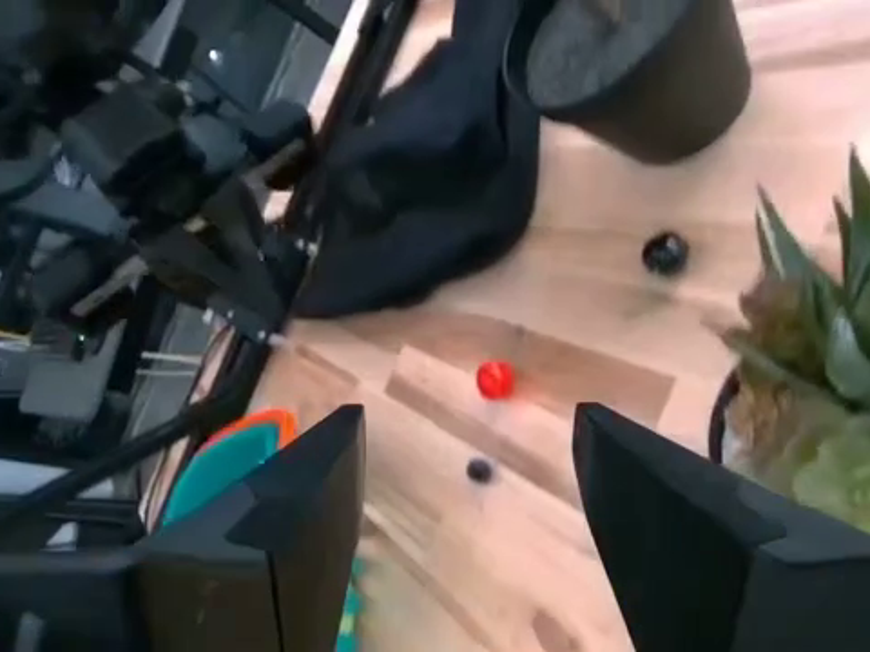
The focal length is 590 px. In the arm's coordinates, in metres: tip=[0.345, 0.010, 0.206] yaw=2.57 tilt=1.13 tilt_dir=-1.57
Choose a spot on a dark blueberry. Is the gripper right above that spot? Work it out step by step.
Dark blueberry: pixel (666, 250)
Going straight down, the gripper lands at: (854, 544)
Gap right in the picture ≈ -0.035 m
Gap up in the picture ≈ 0.153 m
Picture right, in the arm's axes = (cos(yaw), sin(yaw)) = (cos(2.57), sin(2.57)) = (-0.841, 0.541)
Picture up, in the arm's axes = (-sin(yaw), cos(yaw)) = (-0.541, -0.841)
Move = gap right * picture right + gap up * picture up = -0.035 * (-0.841, 0.541) + 0.153 * (-0.541, -0.841) = (-0.053, -0.148) m
Target = tip + move = (0.345, 0.010) + (-0.053, -0.148) = (0.292, -0.138) m
Distance to move = sqrt((-0.053)^2 + (-0.148)^2) = 0.157 m
Lined up (within 0.02 m)? 0.157 >= 0.02, so no
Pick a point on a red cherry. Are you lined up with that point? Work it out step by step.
Red cherry: pixel (495, 372)
Going straight down, the gripper lands at: (854, 544)
Gap right in the picture ≈ -0.159 m
Gap up in the picture ≈ 0.121 m
Picture right, in the arm's axes = (cos(yaw), sin(yaw)) = (cos(2.57), sin(2.57)) = (-0.841, 0.541)
Picture up, in the arm's axes = (-sin(yaw), cos(yaw)) = (-0.541, -0.841)
Move = gap right * picture right + gap up * picture up = -0.159 * (-0.841, 0.541) + 0.121 * (-0.541, -0.841) = (0.068, -0.188) m
Target = tip + move = (0.345, 0.010) + (0.068, -0.188) = (0.413, -0.178) m
Distance to move = sqrt(0.068^2 + (-0.188)^2) = 0.200 m
Lined up (within 0.02 m)? 0.200 >= 0.02, so no
